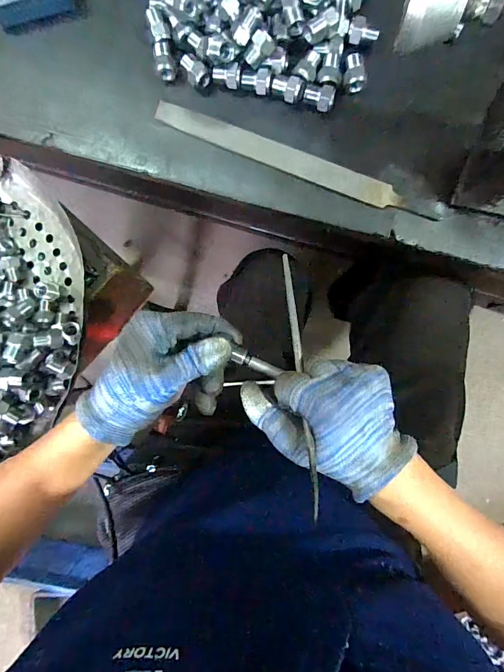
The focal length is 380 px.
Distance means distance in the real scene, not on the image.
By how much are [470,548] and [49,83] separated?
589mm

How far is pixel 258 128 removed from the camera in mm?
385

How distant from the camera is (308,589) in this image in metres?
0.23

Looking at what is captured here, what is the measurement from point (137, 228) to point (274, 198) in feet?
2.41

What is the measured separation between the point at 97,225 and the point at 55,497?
2.825 feet

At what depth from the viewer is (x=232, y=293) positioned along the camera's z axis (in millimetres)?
578

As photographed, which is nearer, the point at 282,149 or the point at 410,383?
the point at 282,149

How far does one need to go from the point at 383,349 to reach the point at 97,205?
839 millimetres

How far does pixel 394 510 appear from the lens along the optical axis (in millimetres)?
284

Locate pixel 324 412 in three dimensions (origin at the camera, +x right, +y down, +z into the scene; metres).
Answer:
(0.047, 0.050, 0.249)

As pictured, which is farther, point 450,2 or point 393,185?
point 393,185

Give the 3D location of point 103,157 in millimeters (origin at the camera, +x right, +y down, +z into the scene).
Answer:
(-159, -191, 407)

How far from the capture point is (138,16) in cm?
39.8

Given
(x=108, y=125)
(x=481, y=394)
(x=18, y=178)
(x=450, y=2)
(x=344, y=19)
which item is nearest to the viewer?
(x=450, y=2)

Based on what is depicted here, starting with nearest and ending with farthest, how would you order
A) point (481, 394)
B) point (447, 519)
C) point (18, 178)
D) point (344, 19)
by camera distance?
point (447, 519) < point (344, 19) < point (18, 178) < point (481, 394)

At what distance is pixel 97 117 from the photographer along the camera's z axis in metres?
0.41

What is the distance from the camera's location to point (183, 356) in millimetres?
274

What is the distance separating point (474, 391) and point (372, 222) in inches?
32.93

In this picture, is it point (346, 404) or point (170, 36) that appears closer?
point (346, 404)

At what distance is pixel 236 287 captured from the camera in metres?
0.58

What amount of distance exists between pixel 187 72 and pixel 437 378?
1.391 feet

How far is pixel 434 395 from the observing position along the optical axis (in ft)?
1.46

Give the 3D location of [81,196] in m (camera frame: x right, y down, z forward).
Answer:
(-0.433, -0.355, 0.965)
